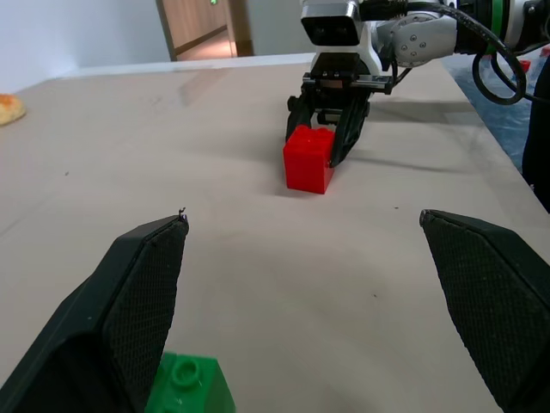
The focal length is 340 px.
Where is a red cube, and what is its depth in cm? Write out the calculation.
Position in the image: (306, 152)
Opposite edges: (307, 191), (309, 127)
Span in the image = sqrt((309 - 307)^2 + (191 - 127)^2) = 64 px
True span ≈ 4.8 cm
Depth = focal length * true span / span in the image = 340 * 4.8 / 64 = 25.5 cm
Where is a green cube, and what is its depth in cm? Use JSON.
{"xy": [190, 385], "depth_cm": 10.5}
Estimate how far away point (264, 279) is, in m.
0.197
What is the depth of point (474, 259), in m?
0.076
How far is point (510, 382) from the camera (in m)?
0.064
